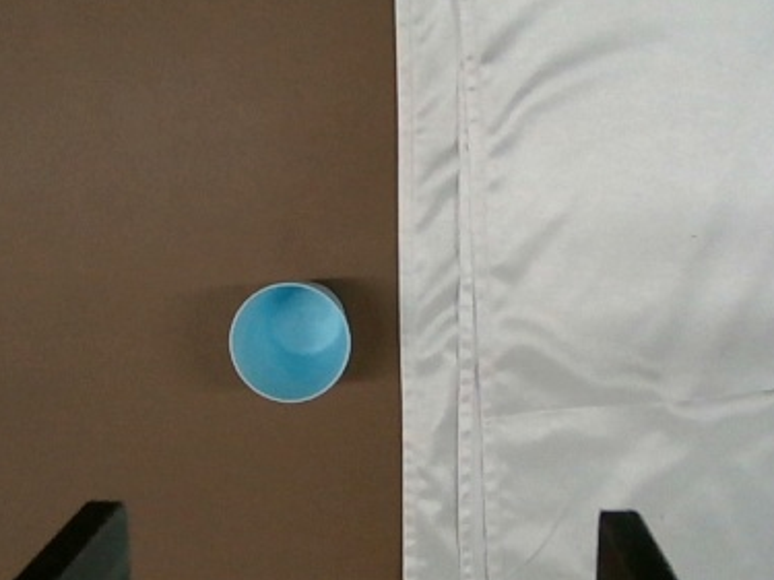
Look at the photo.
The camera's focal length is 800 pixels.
The cup sits on which side of the fingers, left or right?
Left

